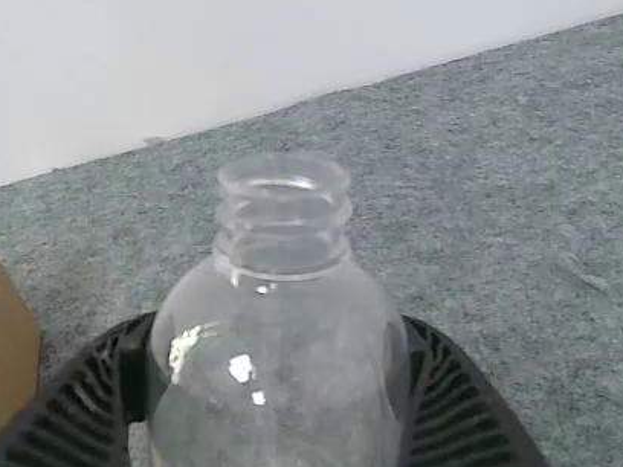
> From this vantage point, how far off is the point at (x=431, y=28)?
I'd say 450 millimetres.
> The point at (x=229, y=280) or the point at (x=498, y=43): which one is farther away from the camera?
The point at (x=498, y=43) is farther.
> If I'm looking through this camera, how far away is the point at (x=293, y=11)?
About 426 millimetres from the camera.
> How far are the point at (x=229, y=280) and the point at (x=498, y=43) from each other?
Roughly 406 millimetres.
